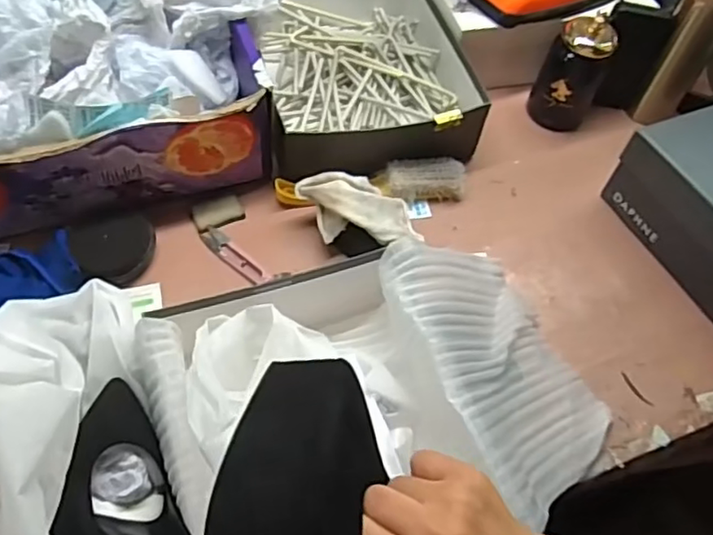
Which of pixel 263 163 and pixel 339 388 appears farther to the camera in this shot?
pixel 263 163

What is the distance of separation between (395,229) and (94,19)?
397mm

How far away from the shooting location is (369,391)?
1.777ft

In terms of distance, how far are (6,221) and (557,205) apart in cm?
64.6

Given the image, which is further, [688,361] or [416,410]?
[688,361]

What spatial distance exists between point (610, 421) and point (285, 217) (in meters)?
0.399

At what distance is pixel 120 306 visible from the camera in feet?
1.822

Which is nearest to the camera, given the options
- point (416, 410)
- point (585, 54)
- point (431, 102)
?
point (416, 410)

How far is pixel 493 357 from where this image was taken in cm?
59.1

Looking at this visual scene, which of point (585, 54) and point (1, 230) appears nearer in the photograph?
point (1, 230)

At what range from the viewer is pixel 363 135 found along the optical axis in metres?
0.742

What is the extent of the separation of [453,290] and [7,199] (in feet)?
1.545

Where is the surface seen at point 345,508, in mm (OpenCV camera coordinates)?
(-7, 126, 346)

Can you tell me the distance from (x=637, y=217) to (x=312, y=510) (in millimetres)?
580

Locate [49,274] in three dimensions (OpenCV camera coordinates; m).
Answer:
(-0.314, 0.007, 0.626)

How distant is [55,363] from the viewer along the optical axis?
0.438 meters

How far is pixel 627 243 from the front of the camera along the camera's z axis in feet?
2.498

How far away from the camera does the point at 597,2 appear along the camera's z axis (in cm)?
84.4

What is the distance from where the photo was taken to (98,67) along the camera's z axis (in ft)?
2.116

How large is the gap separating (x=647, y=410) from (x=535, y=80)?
44.8cm

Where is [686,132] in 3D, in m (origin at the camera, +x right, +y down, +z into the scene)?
(0.380, -0.158, 0.734)

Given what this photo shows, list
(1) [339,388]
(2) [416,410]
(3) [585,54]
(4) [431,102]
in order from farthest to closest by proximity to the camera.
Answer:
1. (4) [431,102]
2. (3) [585,54]
3. (2) [416,410]
4. (1) [339,388]

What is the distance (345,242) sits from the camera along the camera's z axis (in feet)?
2.291
